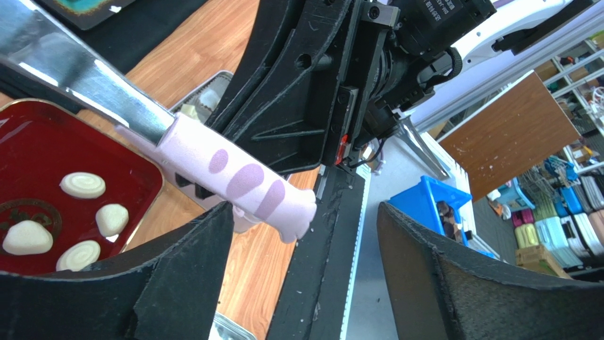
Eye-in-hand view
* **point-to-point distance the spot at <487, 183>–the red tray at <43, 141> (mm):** 2906
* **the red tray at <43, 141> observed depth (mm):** 323
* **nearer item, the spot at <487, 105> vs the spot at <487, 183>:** spot at <487, 105>
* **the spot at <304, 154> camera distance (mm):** 190
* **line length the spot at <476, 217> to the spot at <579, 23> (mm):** 2775
